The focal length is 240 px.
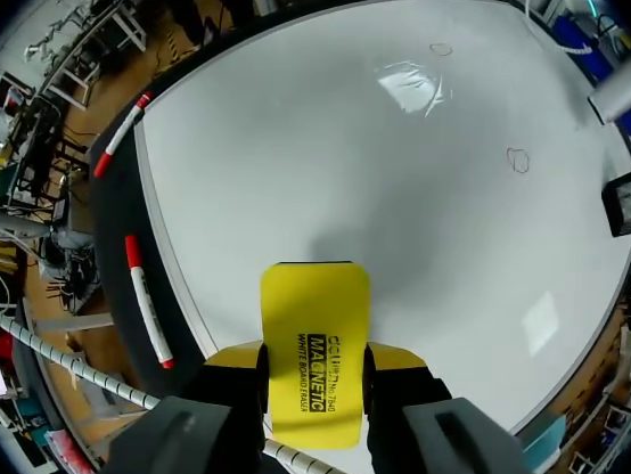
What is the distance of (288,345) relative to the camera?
92 millimetres

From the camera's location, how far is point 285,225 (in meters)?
0.189

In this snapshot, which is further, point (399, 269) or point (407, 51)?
point (407, 51)

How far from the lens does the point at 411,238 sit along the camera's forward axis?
175mm

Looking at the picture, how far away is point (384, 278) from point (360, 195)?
0.067 metres

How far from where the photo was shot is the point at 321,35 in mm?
219

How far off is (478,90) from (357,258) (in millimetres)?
237

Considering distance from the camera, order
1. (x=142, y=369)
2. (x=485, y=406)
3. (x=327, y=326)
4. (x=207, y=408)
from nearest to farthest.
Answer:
(x=207, y=408) → (x=327, y=326) → (x=485, y=406) → (x=142, y=369)

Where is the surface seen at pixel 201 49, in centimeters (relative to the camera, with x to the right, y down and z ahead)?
(-17.1, -28.3, 24.7)

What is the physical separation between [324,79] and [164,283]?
259 millimetres

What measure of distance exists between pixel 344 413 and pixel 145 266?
0.234m

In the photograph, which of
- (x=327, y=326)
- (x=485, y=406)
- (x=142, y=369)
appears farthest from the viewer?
(x=142, y=369)

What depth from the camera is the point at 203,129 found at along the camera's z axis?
0.216 m

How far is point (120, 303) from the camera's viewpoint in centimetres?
20.9

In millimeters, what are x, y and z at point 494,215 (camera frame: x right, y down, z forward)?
(157, -19, 167)

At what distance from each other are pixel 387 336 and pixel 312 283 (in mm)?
108

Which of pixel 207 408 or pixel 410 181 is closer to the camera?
pixel 207 408

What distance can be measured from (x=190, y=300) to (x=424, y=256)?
7.89 inches

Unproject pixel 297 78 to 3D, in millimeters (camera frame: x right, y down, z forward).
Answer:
(-18, -166, 211)

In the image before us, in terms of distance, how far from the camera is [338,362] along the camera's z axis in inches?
3.58

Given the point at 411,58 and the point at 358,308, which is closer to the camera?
the point at 358,308

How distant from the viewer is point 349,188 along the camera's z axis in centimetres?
18.6

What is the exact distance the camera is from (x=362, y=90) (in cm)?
19.9
